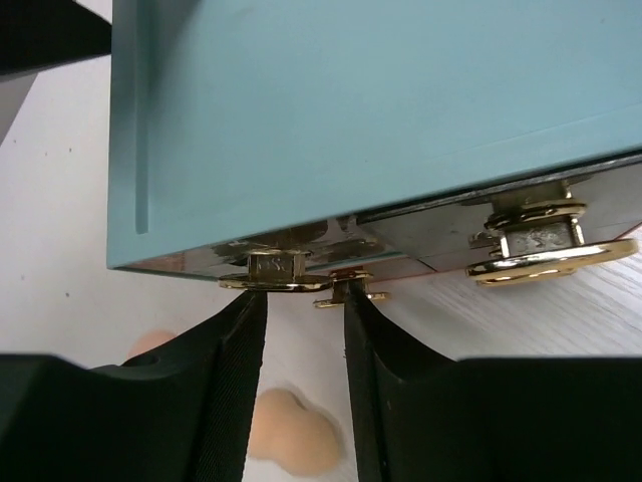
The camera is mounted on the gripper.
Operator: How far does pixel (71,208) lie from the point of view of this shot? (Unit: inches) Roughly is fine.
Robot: 15 inches.
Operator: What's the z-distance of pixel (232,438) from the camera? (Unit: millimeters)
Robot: 91 millimeters.
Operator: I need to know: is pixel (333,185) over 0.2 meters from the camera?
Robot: No.
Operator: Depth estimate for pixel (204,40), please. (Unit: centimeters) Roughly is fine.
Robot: 12 centimeters.
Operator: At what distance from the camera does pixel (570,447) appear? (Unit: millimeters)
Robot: 30 millimeters.
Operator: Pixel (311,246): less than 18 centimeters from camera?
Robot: Yes.
